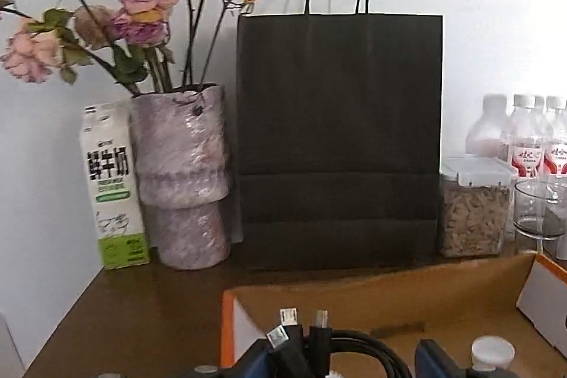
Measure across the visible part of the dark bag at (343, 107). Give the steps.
Actual size ≈ 24.6 cm
Endpoints: (238, 106), (440, 108)
Size in pixels = √((440 − 238)² + (108 − 106)²) = 202 px
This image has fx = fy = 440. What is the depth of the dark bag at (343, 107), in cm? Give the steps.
Distance from the camera = focal length × actual size ÷ size in pixels = 440 × 24.6 ÷ 202 = 53.6 cm
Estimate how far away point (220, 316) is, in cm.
48.0
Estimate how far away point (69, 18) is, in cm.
42.3
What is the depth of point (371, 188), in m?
0.558
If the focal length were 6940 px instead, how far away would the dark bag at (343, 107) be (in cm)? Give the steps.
Distance from the camera = focal length × actual size ÷ size in pixels = 6940 × 24.6 ÷ 202 = 845.2 cm
